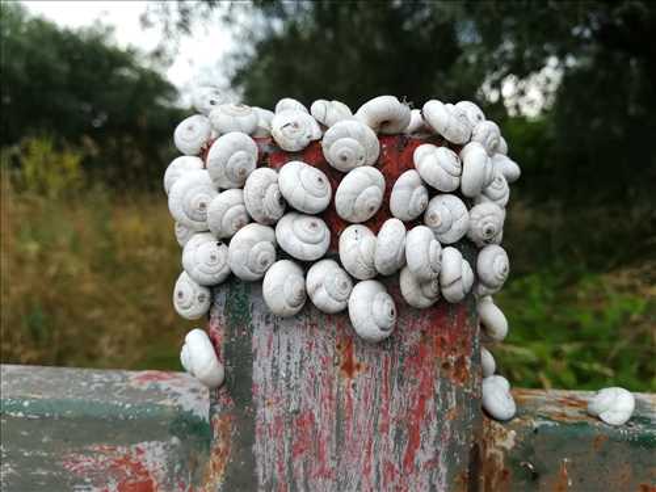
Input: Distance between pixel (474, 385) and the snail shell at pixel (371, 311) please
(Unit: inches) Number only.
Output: 1.5
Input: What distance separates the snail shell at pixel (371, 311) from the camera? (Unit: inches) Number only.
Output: 9.0
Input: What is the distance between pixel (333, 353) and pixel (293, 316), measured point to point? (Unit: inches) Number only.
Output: 0.6
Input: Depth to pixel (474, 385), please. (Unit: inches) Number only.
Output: 9.7
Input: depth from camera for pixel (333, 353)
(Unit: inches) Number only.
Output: 9.5
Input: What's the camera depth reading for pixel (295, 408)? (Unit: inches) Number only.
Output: 9.6
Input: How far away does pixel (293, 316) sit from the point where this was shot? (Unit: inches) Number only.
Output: 9.5
